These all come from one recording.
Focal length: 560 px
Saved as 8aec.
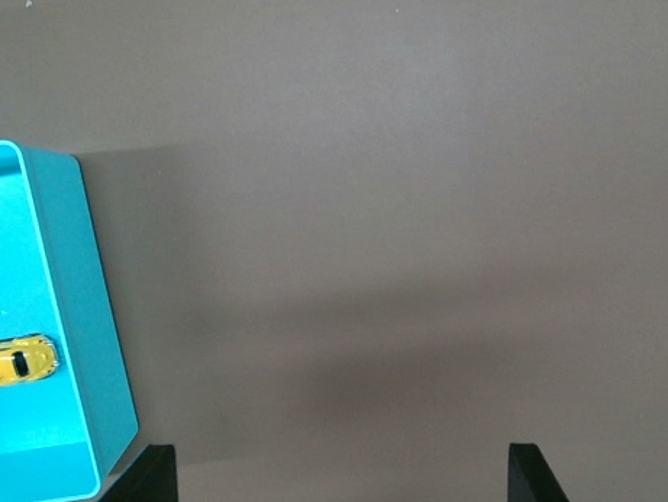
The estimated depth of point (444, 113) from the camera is 0.54 meters.
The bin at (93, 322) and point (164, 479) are 0.45 meters apart.
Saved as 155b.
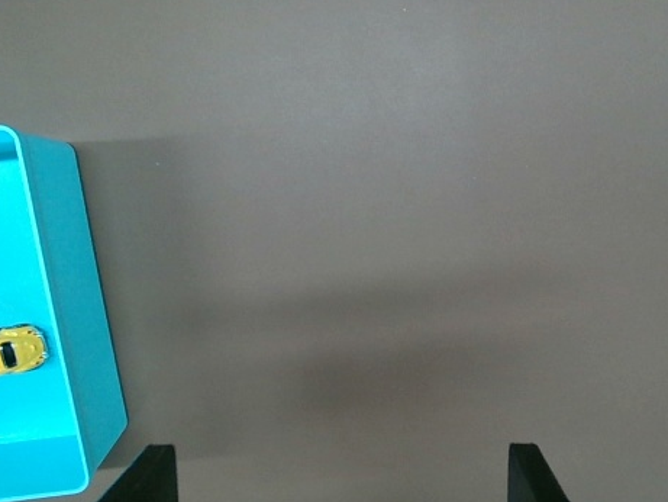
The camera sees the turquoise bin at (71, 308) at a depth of 0.52 meters.
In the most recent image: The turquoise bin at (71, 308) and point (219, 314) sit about 0.14 meters from each other.
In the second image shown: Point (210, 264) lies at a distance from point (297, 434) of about 0.20 meters.
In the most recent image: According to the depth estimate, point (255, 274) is 0.58 meters from the camera.
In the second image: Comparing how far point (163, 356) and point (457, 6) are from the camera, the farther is point (163, 356).
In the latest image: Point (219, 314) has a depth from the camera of 0.59 meters.
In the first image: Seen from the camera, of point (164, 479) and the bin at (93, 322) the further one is the bin at (93, 322).
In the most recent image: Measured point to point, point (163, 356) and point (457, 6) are 0.46 meters apart.
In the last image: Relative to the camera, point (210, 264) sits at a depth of 0.58 meters.
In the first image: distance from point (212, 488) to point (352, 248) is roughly 0.31 meters
